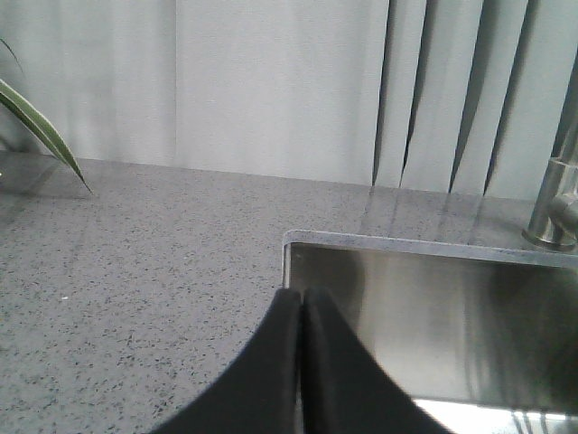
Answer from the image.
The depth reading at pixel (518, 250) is 462 mm.
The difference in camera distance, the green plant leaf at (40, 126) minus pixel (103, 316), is 157 mm.
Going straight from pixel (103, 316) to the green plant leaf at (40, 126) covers 249 mm.
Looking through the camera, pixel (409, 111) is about 577 mm away.
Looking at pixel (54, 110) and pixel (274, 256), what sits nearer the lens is pixel (274, 256).
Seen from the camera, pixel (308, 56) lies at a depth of 566 mm.
